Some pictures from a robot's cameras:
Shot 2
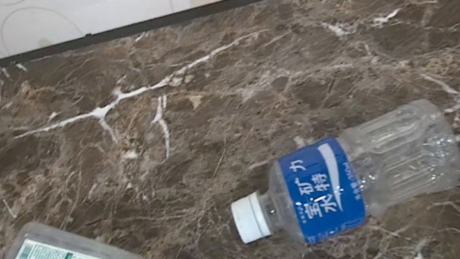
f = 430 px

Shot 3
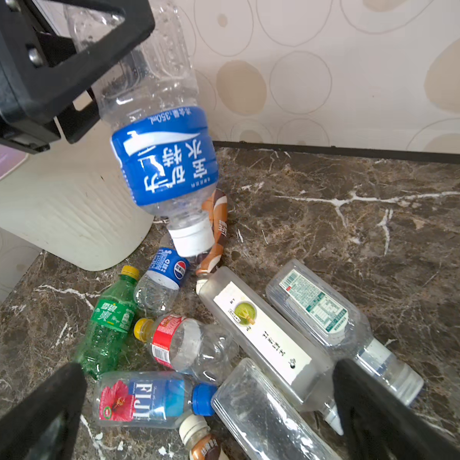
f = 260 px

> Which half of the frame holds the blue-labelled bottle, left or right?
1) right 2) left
2
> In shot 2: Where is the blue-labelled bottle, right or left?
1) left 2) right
2
